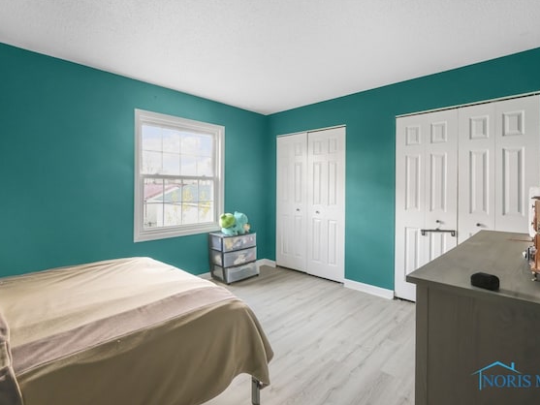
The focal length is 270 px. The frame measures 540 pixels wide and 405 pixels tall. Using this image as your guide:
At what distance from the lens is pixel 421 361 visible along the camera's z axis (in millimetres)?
840

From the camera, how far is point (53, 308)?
1.53 m

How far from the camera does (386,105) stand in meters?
3.31

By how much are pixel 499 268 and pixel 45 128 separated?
3.46 meters

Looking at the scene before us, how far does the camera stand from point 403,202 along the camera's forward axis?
3.19 m

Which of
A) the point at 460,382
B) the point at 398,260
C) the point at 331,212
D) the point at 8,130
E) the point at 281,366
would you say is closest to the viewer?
the point at 460,382

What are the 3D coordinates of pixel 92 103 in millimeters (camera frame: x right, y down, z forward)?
(-1844, -1035, 2853)

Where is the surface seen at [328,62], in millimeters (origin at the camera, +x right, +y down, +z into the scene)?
(577, -1385, 2693)

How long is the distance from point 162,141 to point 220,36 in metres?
1.67

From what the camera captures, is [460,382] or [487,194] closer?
[460,382]

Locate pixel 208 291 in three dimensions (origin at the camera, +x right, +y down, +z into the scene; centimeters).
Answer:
(-39, 57, 176)

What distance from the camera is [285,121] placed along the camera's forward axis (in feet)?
14.5

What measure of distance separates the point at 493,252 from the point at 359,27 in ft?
6.02

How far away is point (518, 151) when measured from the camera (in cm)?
250

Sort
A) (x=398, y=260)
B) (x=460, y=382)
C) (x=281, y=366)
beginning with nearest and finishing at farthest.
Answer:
1. (x=460, y=382)
2. (x=281, y=366)
3. (x=398, y=260)

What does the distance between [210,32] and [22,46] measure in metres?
1.74

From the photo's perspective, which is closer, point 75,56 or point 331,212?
point 75,56

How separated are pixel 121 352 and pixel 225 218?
2.66m

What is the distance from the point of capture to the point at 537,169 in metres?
2.40

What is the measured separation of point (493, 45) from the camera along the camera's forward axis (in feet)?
7.72

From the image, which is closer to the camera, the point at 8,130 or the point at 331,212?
the point at 8,130

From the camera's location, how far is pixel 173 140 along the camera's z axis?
3.57 metres

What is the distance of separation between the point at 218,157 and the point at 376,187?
2222mm
